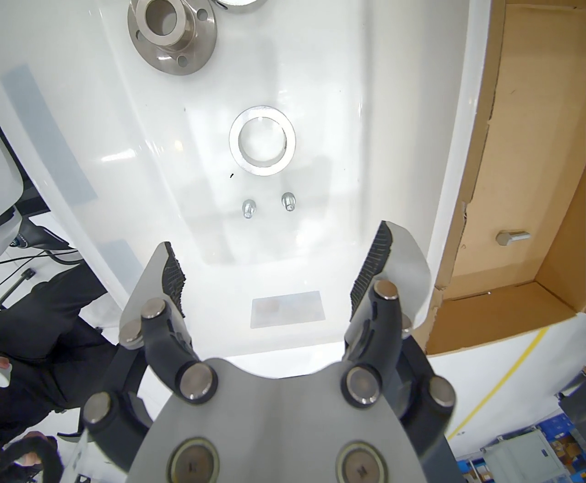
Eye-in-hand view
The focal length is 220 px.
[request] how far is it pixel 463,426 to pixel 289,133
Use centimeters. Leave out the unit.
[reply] 472.5
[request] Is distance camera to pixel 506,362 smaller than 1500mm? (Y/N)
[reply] N
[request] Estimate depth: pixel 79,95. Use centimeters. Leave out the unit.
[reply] 15.6
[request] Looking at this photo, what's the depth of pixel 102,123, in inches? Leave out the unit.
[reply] 6.6
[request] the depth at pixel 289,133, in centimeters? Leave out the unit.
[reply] 16.1
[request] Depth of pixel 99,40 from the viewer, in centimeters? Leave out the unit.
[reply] 13.8
